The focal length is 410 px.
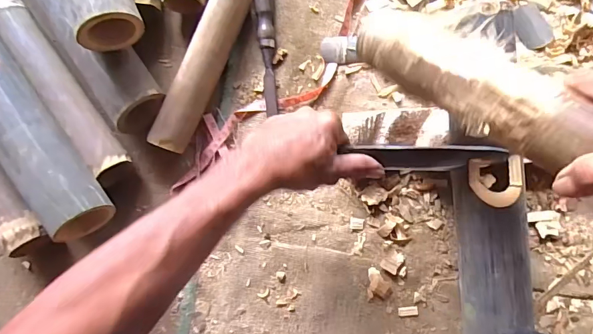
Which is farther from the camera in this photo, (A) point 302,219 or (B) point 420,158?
(A) point 302,219

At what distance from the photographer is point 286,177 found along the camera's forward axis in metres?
0.379

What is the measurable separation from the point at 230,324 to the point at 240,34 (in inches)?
15.24

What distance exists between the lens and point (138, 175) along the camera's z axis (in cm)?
57.7

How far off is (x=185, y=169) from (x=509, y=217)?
1.333ft

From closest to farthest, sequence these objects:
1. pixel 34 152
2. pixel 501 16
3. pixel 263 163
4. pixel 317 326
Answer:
pixel 263 163, pixel 501 16, pixel 34 152, pixel 317 326

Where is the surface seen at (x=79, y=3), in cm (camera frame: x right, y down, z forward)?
(-23.5, -17.7, 46.1)

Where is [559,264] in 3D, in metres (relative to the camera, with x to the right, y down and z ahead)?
(0.323, 0.120, 0.495)

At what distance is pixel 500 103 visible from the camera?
0.317 meters

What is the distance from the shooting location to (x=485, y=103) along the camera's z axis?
12.86 inches

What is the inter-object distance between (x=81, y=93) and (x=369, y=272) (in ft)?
1.454

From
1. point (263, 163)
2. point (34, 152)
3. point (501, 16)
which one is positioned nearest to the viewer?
point (263, 163)

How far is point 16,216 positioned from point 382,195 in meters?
0.469

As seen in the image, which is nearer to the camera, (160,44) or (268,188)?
(268,188)

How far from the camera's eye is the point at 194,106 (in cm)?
54.5

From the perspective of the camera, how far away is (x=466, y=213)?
433 mm

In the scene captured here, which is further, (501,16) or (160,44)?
(160,44)

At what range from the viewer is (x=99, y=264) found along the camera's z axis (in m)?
0.299

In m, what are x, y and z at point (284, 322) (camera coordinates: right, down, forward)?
(-0.015, 0.202, 0.544)

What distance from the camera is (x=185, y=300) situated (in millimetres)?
562

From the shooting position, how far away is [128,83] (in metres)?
0.516

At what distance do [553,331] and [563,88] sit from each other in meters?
0.328

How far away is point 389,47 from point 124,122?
341 millimetres
